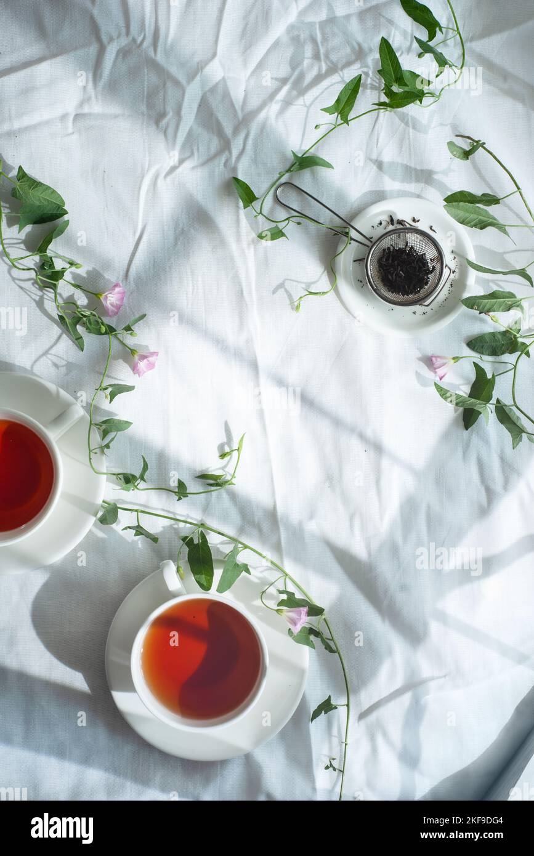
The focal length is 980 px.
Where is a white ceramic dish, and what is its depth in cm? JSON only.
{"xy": [208, 737], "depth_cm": 72.3}
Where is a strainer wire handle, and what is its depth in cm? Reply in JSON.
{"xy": [323, 206], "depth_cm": 75.2}
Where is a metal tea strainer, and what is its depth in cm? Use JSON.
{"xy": [380, 245], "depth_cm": 74.6}
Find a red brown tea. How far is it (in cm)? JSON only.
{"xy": [201, 658], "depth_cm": 70.6}
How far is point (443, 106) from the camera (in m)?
0.761
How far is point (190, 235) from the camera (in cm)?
75.2
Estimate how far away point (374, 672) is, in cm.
75.0
